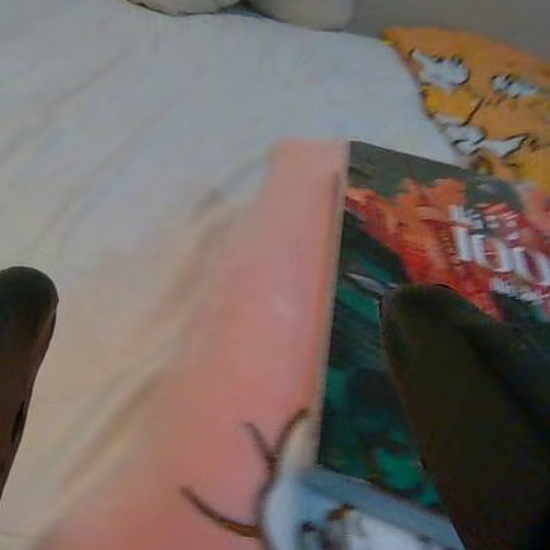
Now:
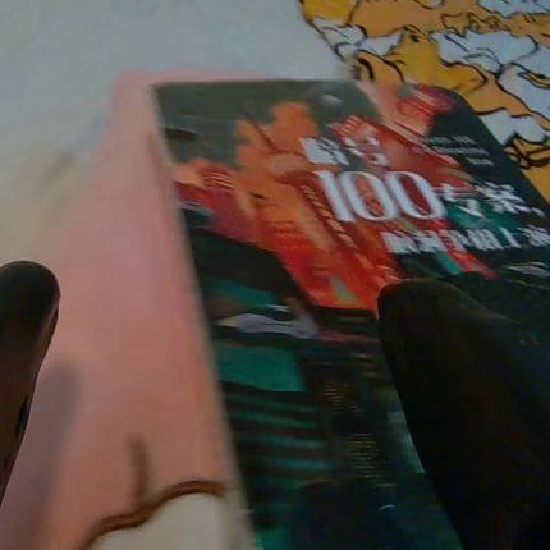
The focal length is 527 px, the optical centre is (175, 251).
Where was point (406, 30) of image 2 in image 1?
[525, 138]
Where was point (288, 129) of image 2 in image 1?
[444, 195]
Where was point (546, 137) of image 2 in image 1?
out of view
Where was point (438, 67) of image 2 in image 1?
out of view
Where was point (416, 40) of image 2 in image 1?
[534, 148]
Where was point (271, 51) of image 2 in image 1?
[394, 136]
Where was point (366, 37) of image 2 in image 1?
[485, 138]
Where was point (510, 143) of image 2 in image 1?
out of view
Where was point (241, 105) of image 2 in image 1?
[406, 173]
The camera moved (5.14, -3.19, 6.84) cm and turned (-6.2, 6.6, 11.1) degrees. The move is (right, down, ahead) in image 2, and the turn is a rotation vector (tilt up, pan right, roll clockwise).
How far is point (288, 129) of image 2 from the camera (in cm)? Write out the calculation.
In image 1: (444, 195)
Lens distortion: small
Without the rotation = (444, 195) rotated by (6.2, -6.6, -11.1) degrees = (356, 97)
Disparity in x = 356 - 288 = 68 px
Pixels from centre = 356 - 175 = 181 px
Depth = (focal length * move right - pixels from centre * move ahead) / disparity = (527 * 5.14 - 181 * 6.84) / 68 = (2708.78 - 1238.04) / 68 = 1470.74 / 68 = 21.6 cm
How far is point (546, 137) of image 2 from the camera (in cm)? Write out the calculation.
In image 1: out of view, so can't triangulate
Estimated depth: about 49.9 cm
